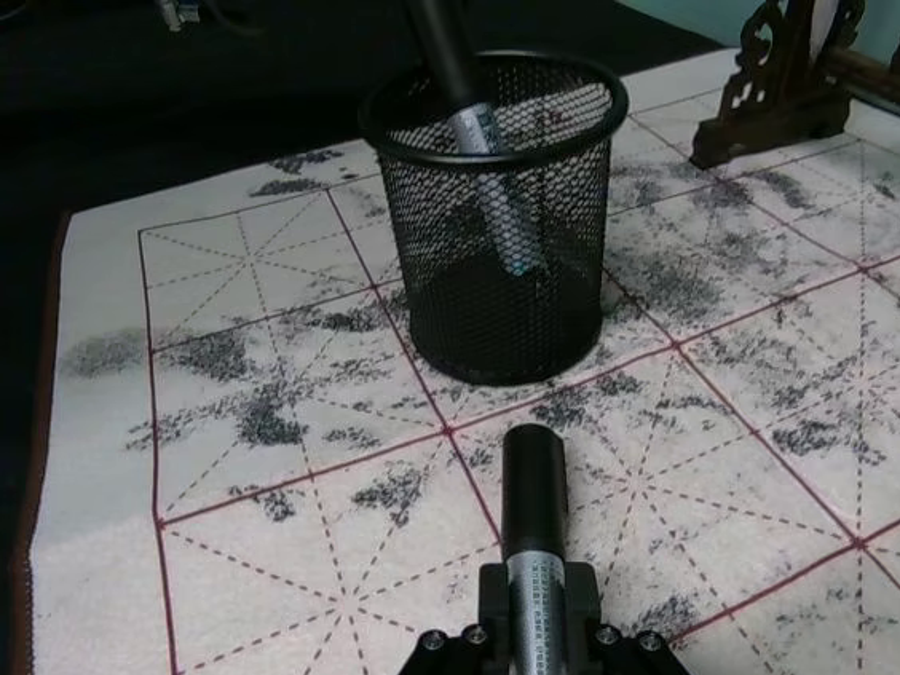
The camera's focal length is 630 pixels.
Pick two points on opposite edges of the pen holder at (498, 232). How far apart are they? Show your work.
True size ≈ 12.4 cm
Opposite edges: (480, 56), (556, 372)
Size in the image = √((556 − 480)² + (372 − 56)²) = 325 px
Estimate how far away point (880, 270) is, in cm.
28.4
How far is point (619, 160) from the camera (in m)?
0.37
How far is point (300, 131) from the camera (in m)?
0.42
